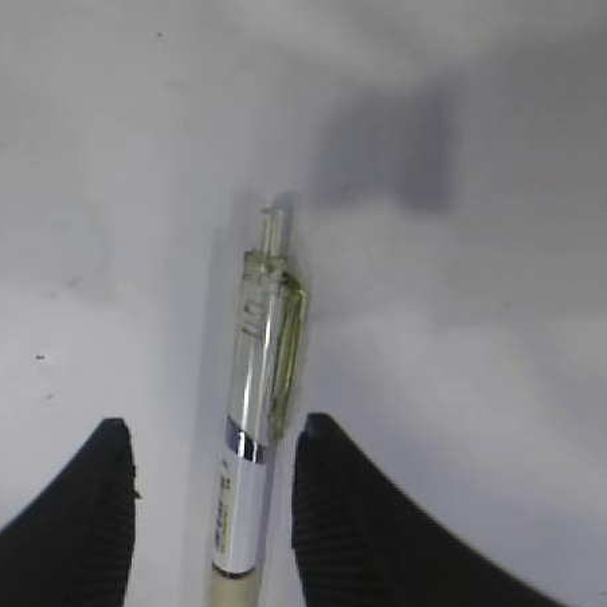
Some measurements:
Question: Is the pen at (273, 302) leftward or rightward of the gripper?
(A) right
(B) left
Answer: A

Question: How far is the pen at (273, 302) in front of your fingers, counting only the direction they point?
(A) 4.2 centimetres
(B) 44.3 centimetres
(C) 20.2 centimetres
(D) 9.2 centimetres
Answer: A

